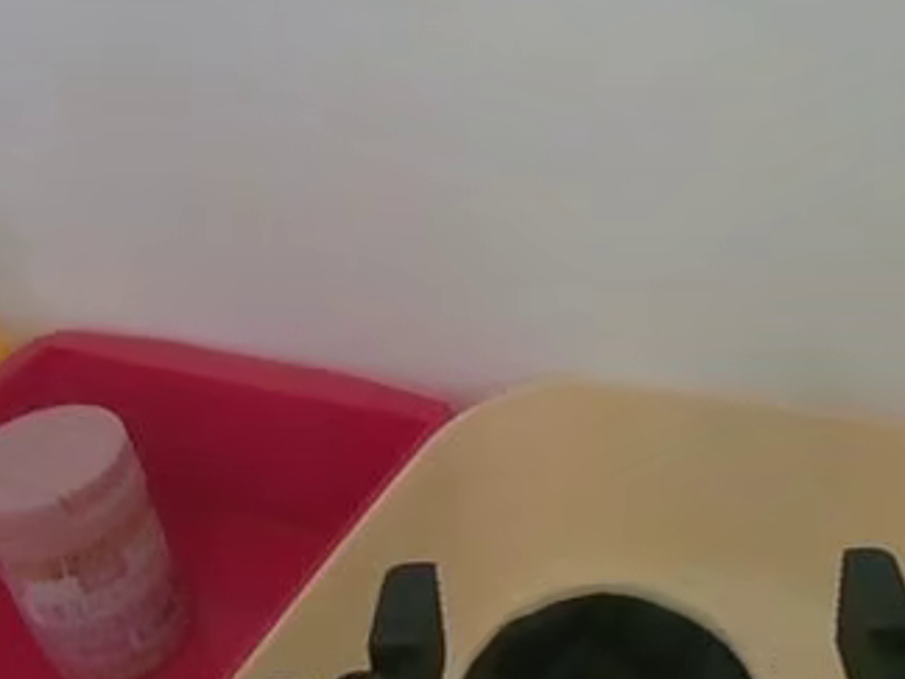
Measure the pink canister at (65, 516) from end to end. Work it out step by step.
Real size: about 9.0 cm
Endpoints: (20, 419), (140, 675)
Size in the image = sqrt((140 - 20)^2 + (675 - 419)^2) = 283 px
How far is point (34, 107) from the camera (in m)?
0.37
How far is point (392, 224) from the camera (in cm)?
35.6
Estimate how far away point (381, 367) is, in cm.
38.9
